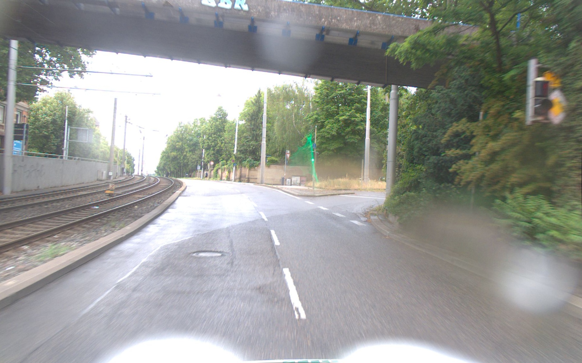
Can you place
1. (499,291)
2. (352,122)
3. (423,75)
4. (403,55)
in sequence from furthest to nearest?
(352,122)
(423,75)
(403,55)
(499,291)

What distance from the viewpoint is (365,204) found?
24872 millimetres

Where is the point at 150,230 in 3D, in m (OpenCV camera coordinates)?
(-3.88, 1.32, 13.05)

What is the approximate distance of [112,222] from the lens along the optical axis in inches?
601

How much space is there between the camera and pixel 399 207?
54.8 ft

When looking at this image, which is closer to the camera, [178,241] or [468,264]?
[468,264]

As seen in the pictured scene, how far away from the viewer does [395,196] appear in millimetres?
19912

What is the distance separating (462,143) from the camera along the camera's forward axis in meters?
11.8

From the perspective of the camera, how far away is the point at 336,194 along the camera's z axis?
1243 inches

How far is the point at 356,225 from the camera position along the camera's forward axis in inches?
627

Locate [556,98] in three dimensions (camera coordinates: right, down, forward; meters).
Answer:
(4.15, -1.22, 7.80)

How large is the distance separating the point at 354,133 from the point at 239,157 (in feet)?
60.8

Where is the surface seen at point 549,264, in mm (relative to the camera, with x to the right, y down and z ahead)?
(3742, 1204, 7215)

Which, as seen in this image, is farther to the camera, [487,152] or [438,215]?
[438,215]

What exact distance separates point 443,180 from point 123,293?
31.4 ft

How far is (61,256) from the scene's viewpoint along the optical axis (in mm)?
8491

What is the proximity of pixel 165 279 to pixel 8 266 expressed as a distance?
9.41ft

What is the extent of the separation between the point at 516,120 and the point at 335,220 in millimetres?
8905

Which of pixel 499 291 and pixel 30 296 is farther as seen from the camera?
pixel 499 291

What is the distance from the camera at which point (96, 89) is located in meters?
23.5

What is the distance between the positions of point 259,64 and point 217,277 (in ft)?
36.3

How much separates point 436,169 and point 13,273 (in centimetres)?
1004

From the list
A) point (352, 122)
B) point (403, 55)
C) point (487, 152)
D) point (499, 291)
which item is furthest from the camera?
point (352, 122)
